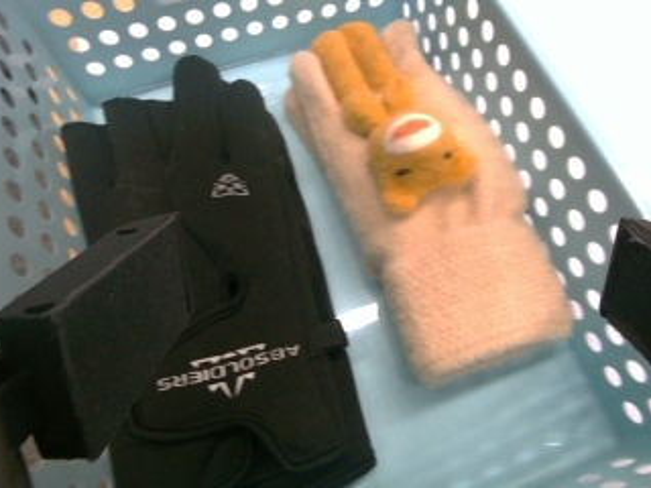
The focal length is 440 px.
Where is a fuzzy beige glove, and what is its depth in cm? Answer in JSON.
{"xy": [456, 253], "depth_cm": 17.8}
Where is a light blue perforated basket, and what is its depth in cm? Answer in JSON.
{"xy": [570, 419], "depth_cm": 19.3}
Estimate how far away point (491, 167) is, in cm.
19.0
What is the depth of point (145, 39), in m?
0.237
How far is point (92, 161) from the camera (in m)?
0.203
